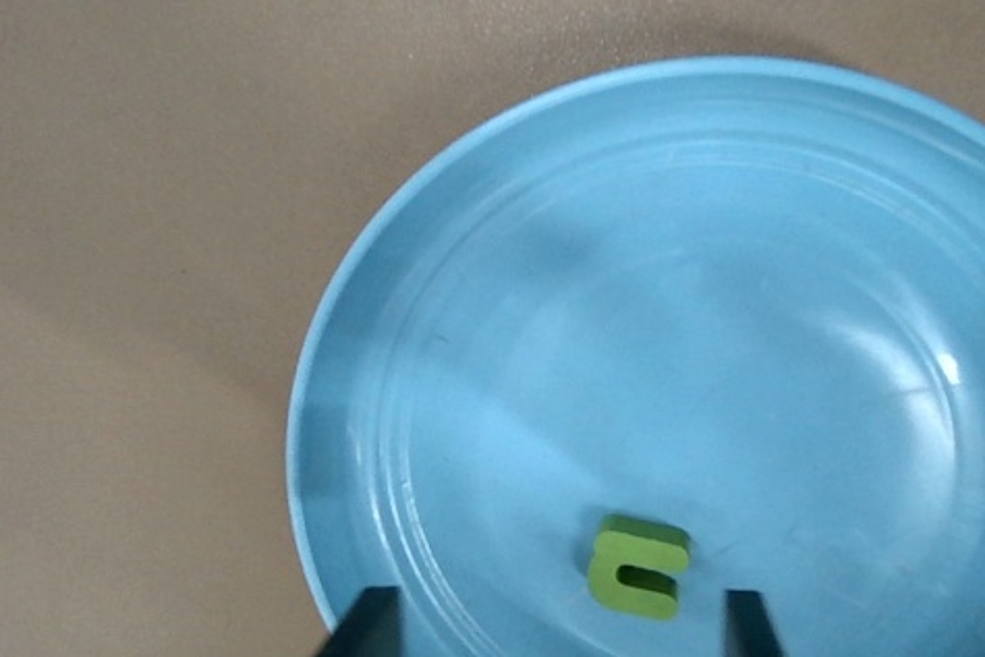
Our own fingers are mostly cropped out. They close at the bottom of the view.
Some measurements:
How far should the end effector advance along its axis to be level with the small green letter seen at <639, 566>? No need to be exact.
about 4 cm
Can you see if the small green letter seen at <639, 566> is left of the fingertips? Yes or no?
no
